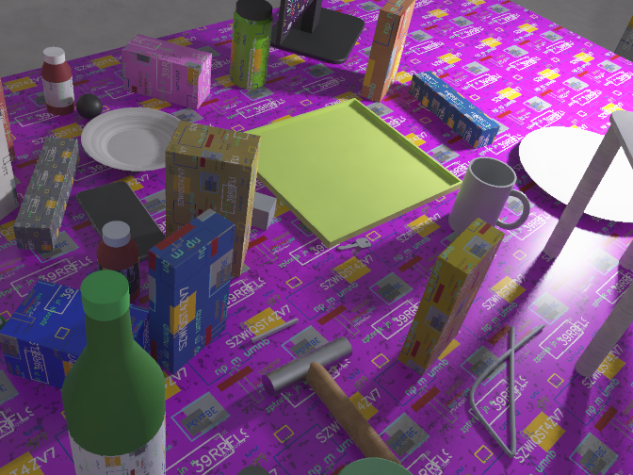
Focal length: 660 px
[request] Can you measure the bottle seen at column 120, row 254 to the surface at column 124, row 431? In mm, please.
[reply] 301
[request] How far from the surface at column 111, row 112 is the tray seen at column 347, row 171? In mm, please.
[reply] 384
[request] What's the range from the camera to the surface at column 111, row 112? In mm, please.
[reply] 1050
[request] Between the tray seen at column 347, row 171 and the bottle seen at column 120, row 254, which is further from where the shot was taken?
[reply] tray
[request] Range to the surface at column 87, row 214? In mm, please.
[reply] 897
[request] What depth does the camera see the surface at column 5, row 122 at? In mm, please.
[reply] 915
[request] Measured from the camera, is the surface at column 413, row 301 farther than the surface at column 124, row 431? Return a boolean.
[reply] true
